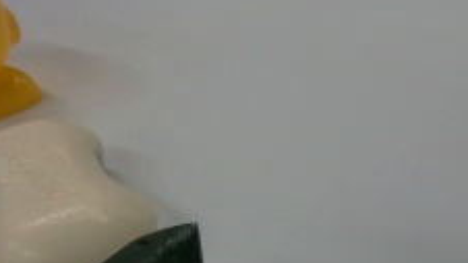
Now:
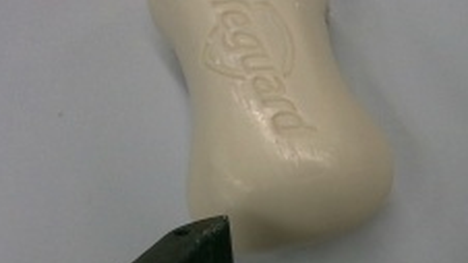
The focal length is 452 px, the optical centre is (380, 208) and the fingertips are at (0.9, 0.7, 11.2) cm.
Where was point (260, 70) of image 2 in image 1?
[38, 177]
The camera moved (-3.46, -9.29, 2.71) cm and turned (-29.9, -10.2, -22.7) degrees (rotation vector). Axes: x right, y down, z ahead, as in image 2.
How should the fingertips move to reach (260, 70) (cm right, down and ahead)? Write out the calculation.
In image 1: (38, 177)
Lens distortion: small
Without the rotation = (38, 177) rotated by (29.9, 10.2, 22.7) degrees = (171, -216)
Shift in y = -216 − 70 = -286 px
Pixels from centre = -216 − 208 = -424 px
Depth = (focal length × move down − pixels from centre × move ahead) / shift = (452 × (-9.29) − (-424) × 2.71) / (-286) = (-4199.08 − (-1149.04)) / (-286) = -3050.04 / (-286) = 10.7 cm
Right of the camera = (x − centre x) × depth / focal length = (260 − 380) × 10.7 / 452 = -2.8 cm
Down from the camera = (y − centre y) × depth / focal length = (70 − 208) × 10.7 / 452 = -3.3 cm
From the fingertips = (right, down, depth) − fingertips = (-2.8, -3.3, 10.7) − (0.9, 0.7, 11.2) = (-3.7, -4.0, -0.5) cm
Between the fingers? no
